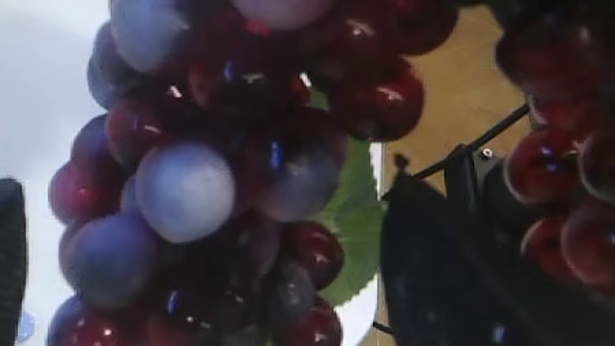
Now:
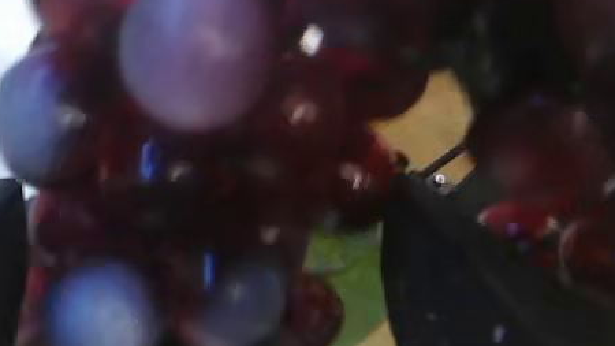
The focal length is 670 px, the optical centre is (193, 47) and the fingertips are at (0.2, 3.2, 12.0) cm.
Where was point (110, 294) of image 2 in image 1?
[200, 164]
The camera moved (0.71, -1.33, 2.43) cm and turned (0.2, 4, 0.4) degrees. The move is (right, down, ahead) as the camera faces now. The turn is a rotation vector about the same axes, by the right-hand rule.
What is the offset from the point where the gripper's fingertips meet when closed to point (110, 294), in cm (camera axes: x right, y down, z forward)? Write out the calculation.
Same point in image 1: (200, 164)
Lens distortion: small
Without the rotation = (200, 164) rotated by (-0.2, -4, -0.4) degrees = (154, 167)
Parallax in y = 167 - 294 = -127 px
Pixels from centre = 167 - 47 = 120 px
Depth = (focal length * move down - pixels from centre * move ahead) / parallax = (670 * (-1.33) - 120 * 2.43) / (-127) = (-891.1 - 291.6) / (-127) = -1182.7 / (-127) = 9.3 cm
Right of the camera = (x - centre x) * depth / focal length = (110 - 193) * 9.3 / 670 = -1.2 cm
Down from the camera = (y - centre y) * depth / focal length = (294 - 47) * 9.3 / 670 = 3.4 cm
Offset = (right, down, depth) - fingertips = (-1.2, 3.4, 9.3) - (0.2, 3.2, 12.0) = (-1.4, 0.2, -2.7) cm
Would closing now pinch that exact spot? maybe
